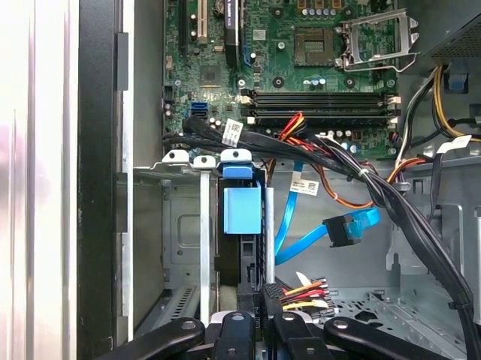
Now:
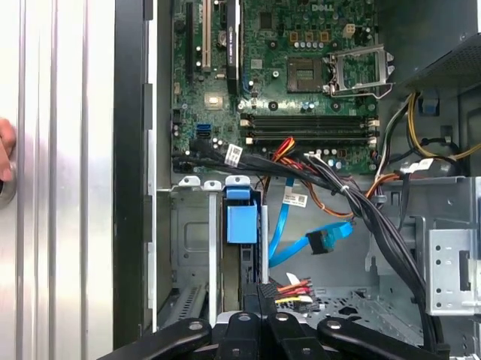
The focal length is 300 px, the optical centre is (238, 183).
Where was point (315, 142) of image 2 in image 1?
[326, 122]
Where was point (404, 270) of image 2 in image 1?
[441, 268]
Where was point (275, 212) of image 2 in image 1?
[281, 202]
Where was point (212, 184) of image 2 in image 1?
[204, 160]
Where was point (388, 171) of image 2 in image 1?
[410, 156]
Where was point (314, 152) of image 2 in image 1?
[326, 133]
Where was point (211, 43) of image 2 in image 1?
[208, 10]
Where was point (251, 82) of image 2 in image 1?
[253, 55]
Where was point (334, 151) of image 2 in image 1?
[348, 133]
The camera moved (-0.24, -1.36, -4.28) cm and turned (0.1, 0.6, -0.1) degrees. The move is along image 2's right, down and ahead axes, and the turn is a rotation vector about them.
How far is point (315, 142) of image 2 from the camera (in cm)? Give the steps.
In image 1: (326, 122)
Lens distortion: small
With the camera's turn undone = (326, 122) rotated by (-0.1, -0.6, 0.1) degrees = (323, 123)
Shift in y = 123 - 142 = -19 px
Pixels from centre = 123 - 183 = -60 px
Depth = (focal length · move down - pixels from centre · move ahead) / shift = (300 · (-1.36) - (-60) · (-4.28)) / (-19) = (-408 - 256.8) / (-19) = -664.8 / (-19) = 35.0 cm
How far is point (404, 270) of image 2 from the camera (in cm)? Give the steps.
In image 1: (441, 268)
Lens distortion: small
With the camera's turn undone = (441, 268) rotated by (-0.1, -0.6, 0.1) degrees = (436, 268)
Shift in x = 436 - 404 = 32 px
Pixels from centre = 436 - 238 = 198 px
Depth = (focal length · move right - pixels from centre · move ahead) / shift = (300 · (-0.24) - 198 · (-4.28)) / 32 = (-72 - (-847.44)) / 32 = 775.44 / 32 = 24.2 cm
